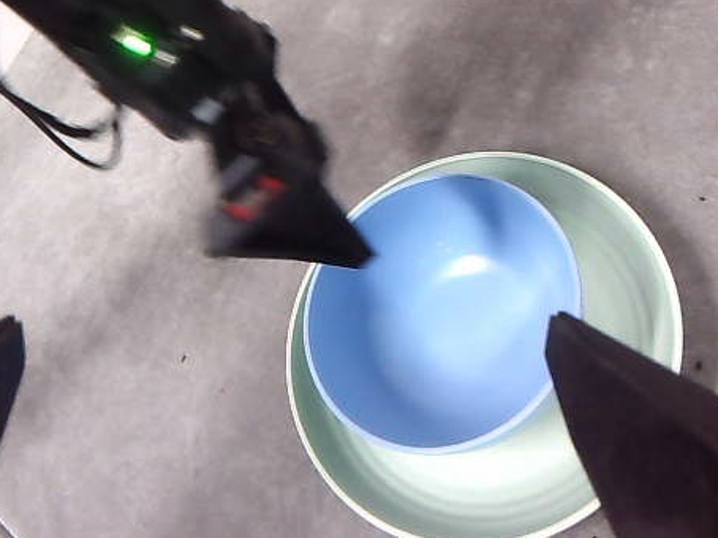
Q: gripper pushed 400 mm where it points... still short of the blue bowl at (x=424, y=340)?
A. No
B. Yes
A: A
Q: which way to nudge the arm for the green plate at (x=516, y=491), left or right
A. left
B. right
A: B
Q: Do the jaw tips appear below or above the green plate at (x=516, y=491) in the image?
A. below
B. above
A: B
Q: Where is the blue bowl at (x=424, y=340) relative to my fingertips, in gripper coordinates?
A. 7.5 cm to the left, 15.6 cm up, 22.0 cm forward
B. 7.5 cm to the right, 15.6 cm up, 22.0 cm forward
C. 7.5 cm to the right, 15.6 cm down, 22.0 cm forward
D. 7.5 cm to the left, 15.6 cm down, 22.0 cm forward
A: C
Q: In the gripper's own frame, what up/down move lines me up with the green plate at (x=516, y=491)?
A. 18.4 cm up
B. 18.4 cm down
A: B
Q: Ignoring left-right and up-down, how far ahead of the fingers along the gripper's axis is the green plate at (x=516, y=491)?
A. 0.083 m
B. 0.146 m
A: B
